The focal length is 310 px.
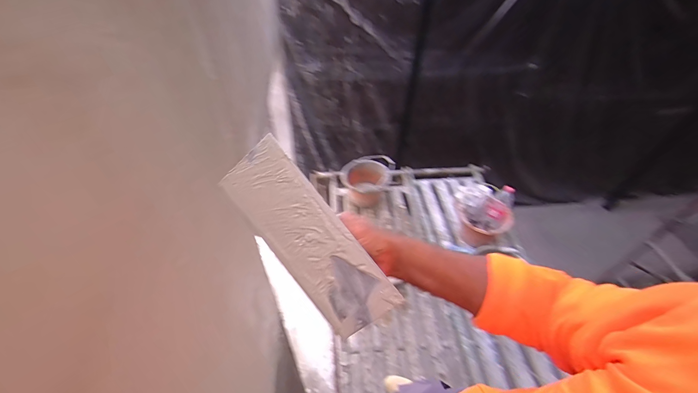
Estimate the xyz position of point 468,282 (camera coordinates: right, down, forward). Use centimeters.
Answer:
(15.2, 10.9, 39.5)

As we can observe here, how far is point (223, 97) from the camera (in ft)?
2.451

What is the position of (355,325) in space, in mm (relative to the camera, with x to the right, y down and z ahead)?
(8, 156, 376)

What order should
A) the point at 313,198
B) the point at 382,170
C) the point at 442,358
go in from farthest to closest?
1. the point at 382,170
2. the point at 442,358
3. the point at 313,198

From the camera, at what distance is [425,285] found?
16.31 inches

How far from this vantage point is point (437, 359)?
4.346 feet

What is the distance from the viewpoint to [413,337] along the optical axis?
1.383 meters

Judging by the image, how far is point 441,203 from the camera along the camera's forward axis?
79.16 inches

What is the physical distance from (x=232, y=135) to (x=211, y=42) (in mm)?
221

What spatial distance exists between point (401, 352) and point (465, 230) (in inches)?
28.60

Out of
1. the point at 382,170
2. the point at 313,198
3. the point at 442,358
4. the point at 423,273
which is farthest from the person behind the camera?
the point at 382,170

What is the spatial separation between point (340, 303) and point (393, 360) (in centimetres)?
110.9

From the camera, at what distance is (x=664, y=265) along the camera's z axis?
6.788 feet

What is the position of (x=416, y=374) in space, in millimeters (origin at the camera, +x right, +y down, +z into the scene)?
(275, 729, 1267)

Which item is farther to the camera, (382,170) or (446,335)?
(382,170)

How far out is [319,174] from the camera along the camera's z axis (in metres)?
2.141

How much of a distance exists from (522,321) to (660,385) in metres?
0.195

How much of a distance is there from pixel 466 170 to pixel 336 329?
197.2 cm

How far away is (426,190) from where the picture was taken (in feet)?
6.755

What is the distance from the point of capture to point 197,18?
61.6 centimetres

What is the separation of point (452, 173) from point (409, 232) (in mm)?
644

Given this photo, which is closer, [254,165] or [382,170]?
[254,165]

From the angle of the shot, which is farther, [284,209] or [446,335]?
[446,335]
